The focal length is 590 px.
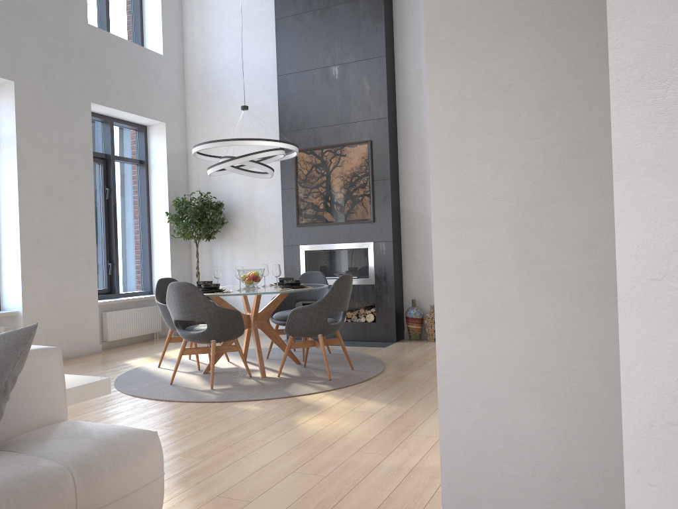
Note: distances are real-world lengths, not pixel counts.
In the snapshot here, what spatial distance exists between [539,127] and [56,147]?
19.8 feet

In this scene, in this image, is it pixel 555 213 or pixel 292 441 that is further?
pixel 292 441

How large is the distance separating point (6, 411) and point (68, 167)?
5.09m

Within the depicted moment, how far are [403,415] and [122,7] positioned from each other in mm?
7139

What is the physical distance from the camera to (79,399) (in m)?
2.73

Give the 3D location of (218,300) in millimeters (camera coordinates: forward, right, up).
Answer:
(5491, -1124, -430)

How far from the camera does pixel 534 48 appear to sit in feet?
6.60

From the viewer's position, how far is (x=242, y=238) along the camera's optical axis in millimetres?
8246

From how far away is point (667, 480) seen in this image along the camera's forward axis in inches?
28.1

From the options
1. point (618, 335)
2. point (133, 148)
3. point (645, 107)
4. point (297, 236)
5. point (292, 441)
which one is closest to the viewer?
point (645, 107)

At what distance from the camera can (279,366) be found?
5.69 m

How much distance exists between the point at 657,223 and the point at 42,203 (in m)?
6.75

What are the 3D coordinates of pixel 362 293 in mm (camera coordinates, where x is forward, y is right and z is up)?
(7146, 286, -479)

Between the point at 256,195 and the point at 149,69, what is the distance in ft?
7.26

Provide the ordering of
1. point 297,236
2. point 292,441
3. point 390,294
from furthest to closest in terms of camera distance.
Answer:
point 297,236 → point 390,294 → point 292,441

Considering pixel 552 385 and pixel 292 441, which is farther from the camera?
pixel 292 441

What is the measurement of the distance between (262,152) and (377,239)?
224 centimetres

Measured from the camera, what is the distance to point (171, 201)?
8286 millimetres

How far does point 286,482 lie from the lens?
2.77 m

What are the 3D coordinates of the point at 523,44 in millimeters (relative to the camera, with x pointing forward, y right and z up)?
(2028, 637, 726)

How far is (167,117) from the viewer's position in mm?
8261

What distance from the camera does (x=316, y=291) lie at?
6.39m

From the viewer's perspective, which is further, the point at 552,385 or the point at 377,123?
the point at 377,123
